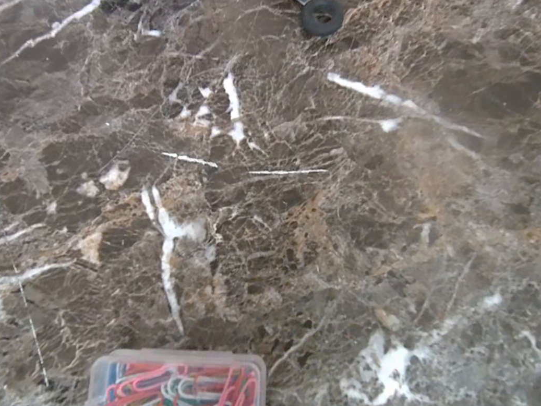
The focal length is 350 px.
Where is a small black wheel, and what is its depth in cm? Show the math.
Location: (323, 12)
Endpoints: (301, 11), (342, 21)
Apparent size = √((342 − 301)² + (21 − 11)²) = 42 px
True size ≈ 2.3 cm
Depth = focal length × true size / apparent size = 350 × 2.3 / 42 = 19.2 cm
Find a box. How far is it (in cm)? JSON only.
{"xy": [170, 391], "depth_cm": 13.8}
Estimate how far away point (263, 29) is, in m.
0.200
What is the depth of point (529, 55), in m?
0.190
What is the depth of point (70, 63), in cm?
19.9
